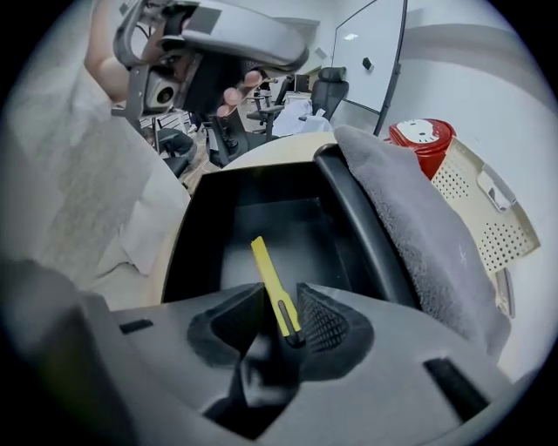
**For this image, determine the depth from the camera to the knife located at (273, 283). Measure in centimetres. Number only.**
10.8

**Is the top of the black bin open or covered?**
Open

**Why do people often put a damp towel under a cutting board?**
It keeps the board from sliding around while they cut.

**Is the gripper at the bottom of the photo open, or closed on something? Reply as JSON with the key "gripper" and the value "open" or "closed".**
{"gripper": "closed"}

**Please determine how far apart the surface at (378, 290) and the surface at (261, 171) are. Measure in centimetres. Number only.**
13.9

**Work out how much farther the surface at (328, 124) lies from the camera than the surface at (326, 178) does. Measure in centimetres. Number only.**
83.0

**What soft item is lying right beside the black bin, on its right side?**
A grey fluffy towel or cloth

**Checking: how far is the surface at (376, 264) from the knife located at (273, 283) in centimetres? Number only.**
8.1

